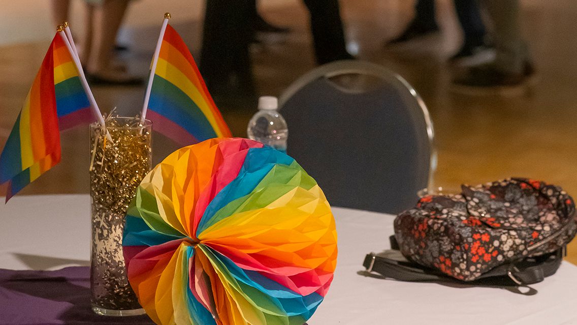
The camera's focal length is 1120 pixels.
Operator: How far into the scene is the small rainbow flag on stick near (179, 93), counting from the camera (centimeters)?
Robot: 150.2 centimeters.
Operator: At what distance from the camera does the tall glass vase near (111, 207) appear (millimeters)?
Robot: 1375 millimeters.
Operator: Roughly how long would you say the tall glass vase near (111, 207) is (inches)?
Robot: 9.5 inches.
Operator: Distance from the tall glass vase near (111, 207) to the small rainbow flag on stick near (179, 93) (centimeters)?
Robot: 20.7 centimeters.
